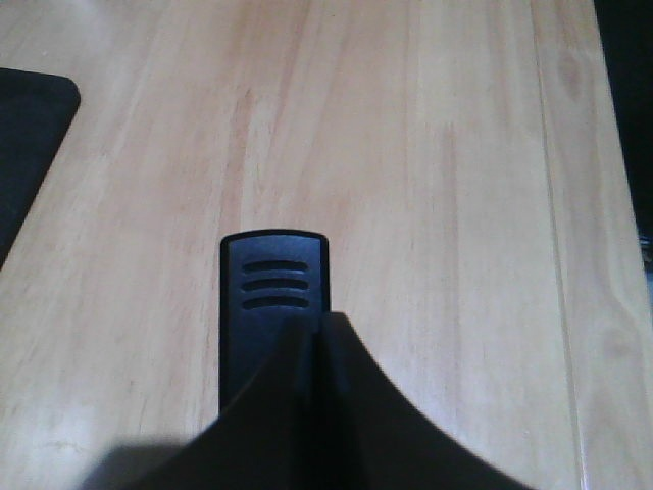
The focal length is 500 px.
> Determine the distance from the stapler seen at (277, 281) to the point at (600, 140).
21.8 centimeters
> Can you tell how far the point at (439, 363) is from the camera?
21.4 centimeters
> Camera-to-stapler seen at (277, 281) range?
13.9 centimeters
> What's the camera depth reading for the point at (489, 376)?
21.1 centimeters
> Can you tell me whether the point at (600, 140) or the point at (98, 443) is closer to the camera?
the point at (98, 443)
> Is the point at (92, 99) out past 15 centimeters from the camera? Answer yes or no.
yes
